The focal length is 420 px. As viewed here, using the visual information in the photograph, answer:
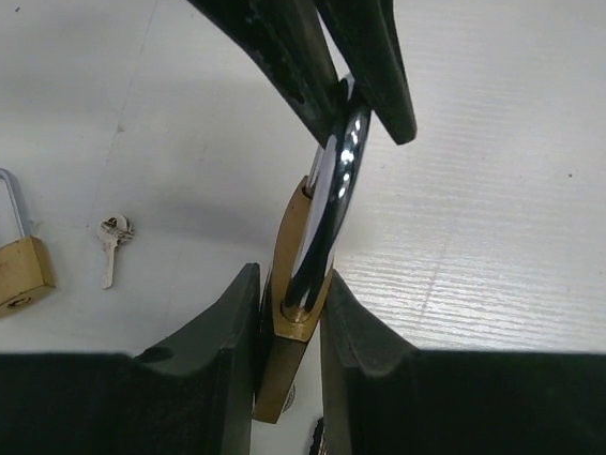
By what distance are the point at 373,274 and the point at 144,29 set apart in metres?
0.177

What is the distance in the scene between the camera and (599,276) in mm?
169

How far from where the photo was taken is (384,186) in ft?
0.612

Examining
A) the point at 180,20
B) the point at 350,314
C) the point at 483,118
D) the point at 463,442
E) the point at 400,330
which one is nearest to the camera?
the point at 463,442

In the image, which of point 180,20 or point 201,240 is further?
point 180,20

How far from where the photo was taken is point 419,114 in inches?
7.67

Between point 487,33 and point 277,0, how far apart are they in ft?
0.563

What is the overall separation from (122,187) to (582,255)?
0.206 m

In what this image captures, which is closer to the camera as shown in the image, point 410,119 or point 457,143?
point 410,119

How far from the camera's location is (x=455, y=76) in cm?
19.9

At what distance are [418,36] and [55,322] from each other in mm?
218

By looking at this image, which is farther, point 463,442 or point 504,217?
point 504,217

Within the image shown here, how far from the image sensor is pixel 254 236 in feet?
0.608

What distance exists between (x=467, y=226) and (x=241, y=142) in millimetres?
109

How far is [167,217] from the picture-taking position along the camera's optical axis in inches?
7.51

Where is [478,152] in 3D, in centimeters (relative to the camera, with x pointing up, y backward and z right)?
(3.4, -18.7, 7.9)

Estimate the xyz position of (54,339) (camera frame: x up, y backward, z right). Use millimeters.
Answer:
(-49, -180, -109)

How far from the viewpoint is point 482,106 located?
0.193 m

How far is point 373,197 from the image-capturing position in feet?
0.609

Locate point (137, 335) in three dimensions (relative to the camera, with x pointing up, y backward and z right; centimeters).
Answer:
(-4.6, -17.8, -7.1)

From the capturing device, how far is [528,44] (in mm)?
200

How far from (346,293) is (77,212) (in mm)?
146

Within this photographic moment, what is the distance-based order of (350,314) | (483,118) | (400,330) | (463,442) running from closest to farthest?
(463,442)
(350,314)
(400,330)
(483,118)
